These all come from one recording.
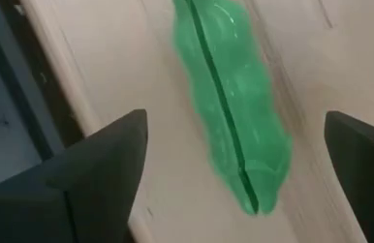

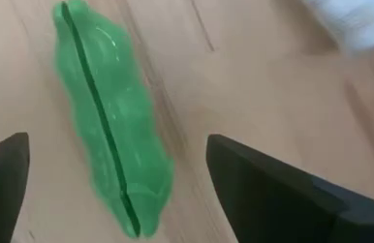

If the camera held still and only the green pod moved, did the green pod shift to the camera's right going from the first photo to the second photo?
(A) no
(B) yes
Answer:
(A) no
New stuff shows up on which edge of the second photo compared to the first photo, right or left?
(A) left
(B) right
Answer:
(B) right
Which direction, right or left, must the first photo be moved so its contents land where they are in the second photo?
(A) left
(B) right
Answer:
(A) left
